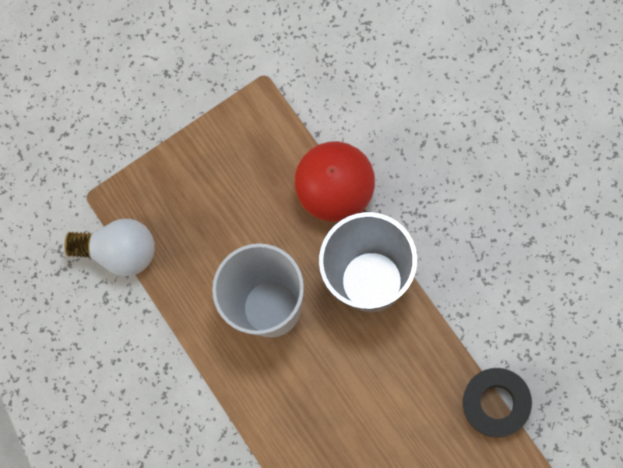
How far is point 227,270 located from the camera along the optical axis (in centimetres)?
111.2

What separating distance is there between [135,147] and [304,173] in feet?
0.666

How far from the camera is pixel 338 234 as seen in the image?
1.113 metres

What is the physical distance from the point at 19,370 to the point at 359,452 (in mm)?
352

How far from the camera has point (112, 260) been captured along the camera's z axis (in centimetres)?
116.8

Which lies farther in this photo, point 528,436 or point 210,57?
point 210,57

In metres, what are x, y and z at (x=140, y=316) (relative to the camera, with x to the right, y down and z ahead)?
(-0.173, 0.083, 1.206)

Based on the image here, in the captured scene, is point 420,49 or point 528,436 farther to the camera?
point 420,49

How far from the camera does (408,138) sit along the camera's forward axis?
48.21 inches

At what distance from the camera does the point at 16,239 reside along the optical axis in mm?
1236

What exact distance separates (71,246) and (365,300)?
11.71 inches

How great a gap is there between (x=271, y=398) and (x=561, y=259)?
319 mm

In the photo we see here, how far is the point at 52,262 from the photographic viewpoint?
1227 mm

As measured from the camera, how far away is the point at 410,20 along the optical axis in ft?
4.113

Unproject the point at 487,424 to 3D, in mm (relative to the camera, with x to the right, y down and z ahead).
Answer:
(166, 180, 1131)

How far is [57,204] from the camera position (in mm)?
1240

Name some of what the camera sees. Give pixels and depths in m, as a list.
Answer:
- bulb [114,246]: 1.164 m
